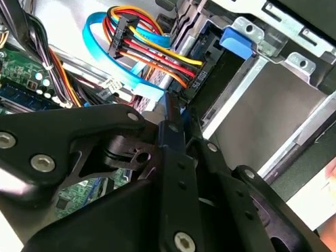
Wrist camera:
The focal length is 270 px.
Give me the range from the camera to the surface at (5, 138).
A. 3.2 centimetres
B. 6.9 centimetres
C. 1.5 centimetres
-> B
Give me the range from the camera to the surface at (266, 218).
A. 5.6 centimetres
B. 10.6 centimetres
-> B
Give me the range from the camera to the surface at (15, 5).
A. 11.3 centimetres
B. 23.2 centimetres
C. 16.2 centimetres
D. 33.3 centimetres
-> C
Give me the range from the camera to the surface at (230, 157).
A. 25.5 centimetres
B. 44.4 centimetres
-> A
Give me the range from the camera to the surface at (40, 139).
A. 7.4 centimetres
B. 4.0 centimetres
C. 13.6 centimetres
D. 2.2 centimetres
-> A
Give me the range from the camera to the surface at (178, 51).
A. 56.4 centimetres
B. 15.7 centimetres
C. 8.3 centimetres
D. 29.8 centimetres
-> B
